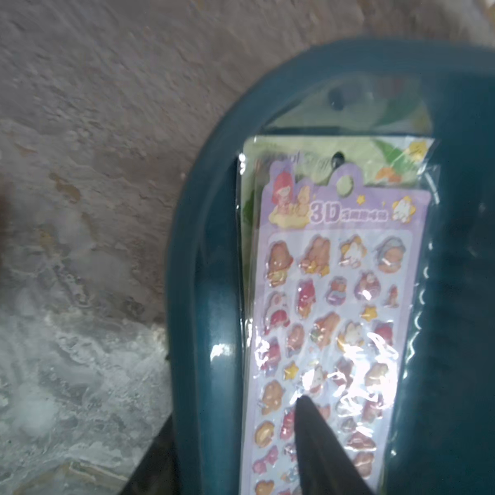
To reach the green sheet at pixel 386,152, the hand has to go right.
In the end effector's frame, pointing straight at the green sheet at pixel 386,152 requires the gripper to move up.
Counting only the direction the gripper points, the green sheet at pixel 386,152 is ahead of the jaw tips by 5.1 centimeters.
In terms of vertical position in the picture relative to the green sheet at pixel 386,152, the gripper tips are further down.
